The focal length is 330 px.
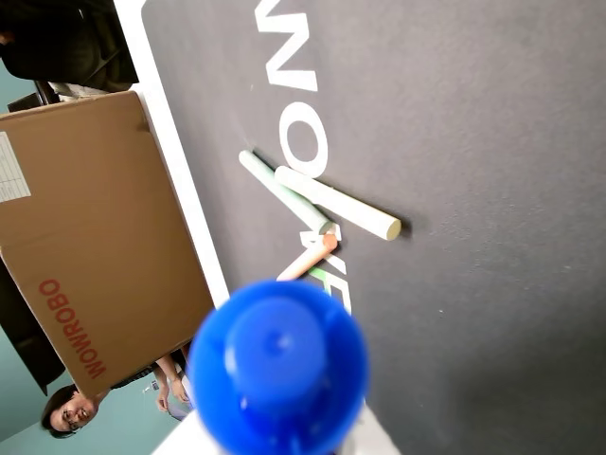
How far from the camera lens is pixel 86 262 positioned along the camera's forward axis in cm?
44.8

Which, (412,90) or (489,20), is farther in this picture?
(412,90)

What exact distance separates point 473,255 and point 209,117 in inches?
8.11

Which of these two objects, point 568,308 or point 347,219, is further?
point 347,219

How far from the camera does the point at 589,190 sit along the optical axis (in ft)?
0.274

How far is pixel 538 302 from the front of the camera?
10.5 centimetres

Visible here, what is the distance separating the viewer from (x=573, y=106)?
0.080 metres

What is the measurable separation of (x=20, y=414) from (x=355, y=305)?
3.686 meters

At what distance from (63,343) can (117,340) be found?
68mm

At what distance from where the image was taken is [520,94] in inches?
3.46

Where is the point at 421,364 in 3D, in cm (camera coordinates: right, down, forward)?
(5.9, 6.4, 16.0)

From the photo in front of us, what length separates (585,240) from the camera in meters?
0.088

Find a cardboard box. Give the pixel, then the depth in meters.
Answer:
[84, 237], 0.441 meters

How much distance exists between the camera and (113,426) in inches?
94.94

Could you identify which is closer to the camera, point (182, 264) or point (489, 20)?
point (489, 20)

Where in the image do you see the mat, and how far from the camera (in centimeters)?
[492,143], 9.8 centimeters

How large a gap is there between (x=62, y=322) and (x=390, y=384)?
457 mm

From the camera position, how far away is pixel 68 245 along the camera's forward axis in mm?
432

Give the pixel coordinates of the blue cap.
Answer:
[278, 368]

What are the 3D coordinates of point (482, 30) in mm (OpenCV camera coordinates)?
(49, -55, 89)
